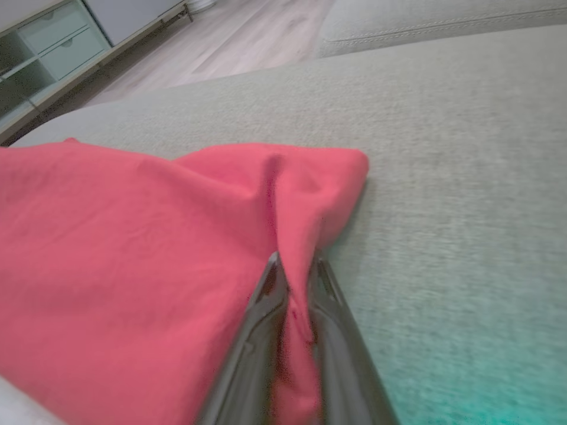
Q1. Estimate how far from the lens the surface at (311, 246) is.
A1. 0.089 meters

Q2. What's the straight distance from the surface at (465, 297) over to the surface at (311, 246)?
A2. 0.048 meters

Q3. Say whether the surface at (147, 372) is located less than 0.19 meters from the camera that shot this.
A3. yes

